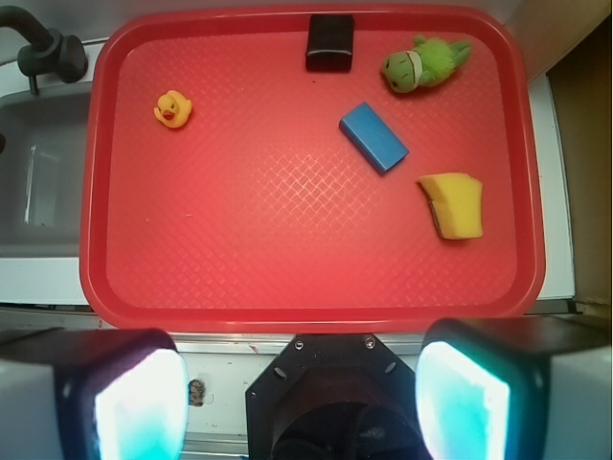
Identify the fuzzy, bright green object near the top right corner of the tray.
It is a small green plush toy.
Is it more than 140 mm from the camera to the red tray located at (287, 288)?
yes
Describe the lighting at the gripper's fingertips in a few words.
Bright, overexposed whitish-cyan glow.
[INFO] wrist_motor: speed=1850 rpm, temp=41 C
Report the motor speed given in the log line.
The motor speed is 1850 rpm.
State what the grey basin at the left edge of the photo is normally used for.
It is a sink, normally used for washing things with water.
